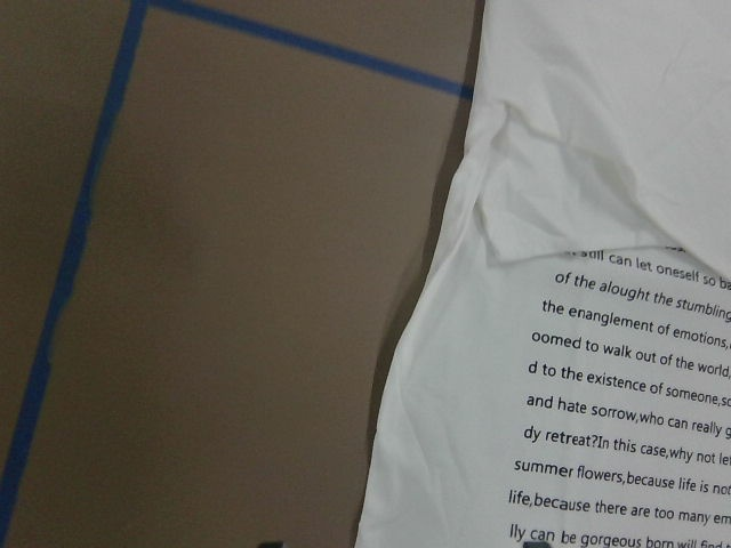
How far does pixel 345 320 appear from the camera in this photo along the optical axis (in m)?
0.34

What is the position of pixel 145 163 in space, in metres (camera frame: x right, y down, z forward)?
(-0.129, -0.067, 0.311)

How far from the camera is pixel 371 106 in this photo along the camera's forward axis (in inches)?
13.84

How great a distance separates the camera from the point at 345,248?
34.0 cm

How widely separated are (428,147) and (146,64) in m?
0.18

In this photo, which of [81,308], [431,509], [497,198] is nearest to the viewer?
[81,308]

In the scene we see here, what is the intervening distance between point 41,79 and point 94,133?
41mm

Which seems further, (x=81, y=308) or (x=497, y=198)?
(x=497, y=198)

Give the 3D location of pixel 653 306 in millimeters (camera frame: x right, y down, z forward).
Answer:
(216, 22, 399)

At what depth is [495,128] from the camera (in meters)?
0.37

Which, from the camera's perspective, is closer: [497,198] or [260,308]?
[260,308]

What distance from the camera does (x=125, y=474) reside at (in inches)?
11.71

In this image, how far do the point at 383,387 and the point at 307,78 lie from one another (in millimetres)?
204

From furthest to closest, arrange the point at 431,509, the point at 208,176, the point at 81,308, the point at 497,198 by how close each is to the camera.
the point at 497,198 → the point at 431,509 → the point at 208,176 → the point at 81,308

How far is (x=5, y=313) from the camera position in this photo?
0.29 m

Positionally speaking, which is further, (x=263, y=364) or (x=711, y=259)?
(x=711, y=259)

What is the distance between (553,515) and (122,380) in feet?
0.96

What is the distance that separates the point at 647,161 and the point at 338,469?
0.32 m

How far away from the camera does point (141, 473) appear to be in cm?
30.0

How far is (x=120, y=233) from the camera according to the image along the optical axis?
305 millimetres

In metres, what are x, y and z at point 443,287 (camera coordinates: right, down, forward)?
(0.052, 0.007, 0.353)

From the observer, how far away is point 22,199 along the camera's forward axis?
0.963 feet

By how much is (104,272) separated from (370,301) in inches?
6.22
